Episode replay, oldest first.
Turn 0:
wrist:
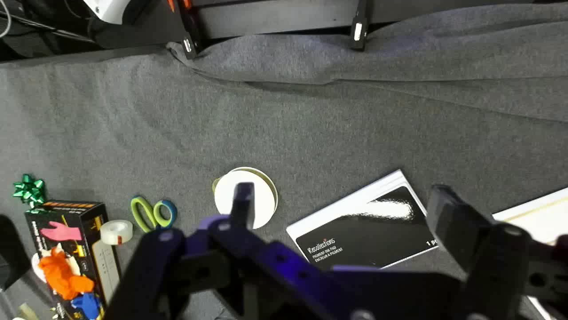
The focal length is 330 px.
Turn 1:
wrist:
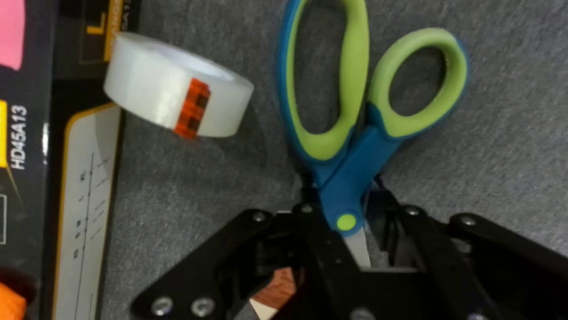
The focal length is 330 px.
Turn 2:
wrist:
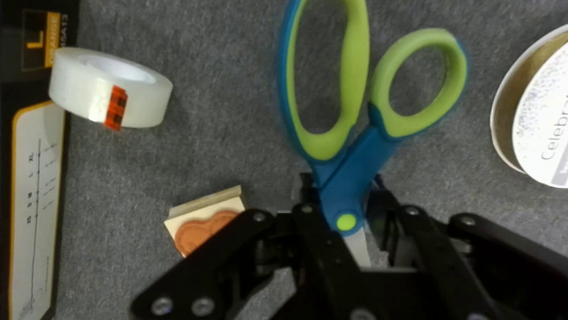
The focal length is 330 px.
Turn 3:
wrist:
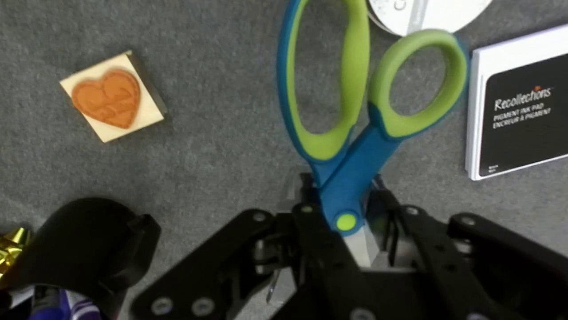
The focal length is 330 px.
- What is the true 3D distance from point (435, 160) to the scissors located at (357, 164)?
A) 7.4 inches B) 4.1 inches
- A
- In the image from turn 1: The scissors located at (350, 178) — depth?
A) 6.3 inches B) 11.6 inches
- A
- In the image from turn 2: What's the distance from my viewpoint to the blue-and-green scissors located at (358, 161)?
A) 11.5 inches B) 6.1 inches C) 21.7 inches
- B
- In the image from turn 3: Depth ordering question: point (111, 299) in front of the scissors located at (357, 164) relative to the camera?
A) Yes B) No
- B
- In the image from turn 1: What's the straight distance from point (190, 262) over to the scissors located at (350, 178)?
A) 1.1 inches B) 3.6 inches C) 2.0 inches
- B
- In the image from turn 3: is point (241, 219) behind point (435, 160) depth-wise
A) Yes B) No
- B
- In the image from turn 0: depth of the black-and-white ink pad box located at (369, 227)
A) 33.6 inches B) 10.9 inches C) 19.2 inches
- C
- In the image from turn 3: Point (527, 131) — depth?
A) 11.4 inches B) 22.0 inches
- A
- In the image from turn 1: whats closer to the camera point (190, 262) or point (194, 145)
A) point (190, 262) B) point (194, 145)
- A
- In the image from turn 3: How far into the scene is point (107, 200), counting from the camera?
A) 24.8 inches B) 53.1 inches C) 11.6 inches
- C
